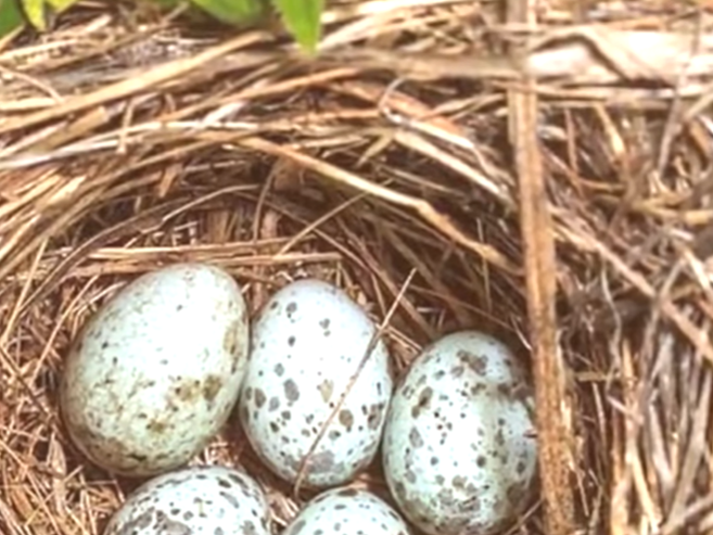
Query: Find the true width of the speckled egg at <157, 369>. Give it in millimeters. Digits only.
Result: 16
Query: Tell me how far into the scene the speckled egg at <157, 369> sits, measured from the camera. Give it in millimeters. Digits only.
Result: 288
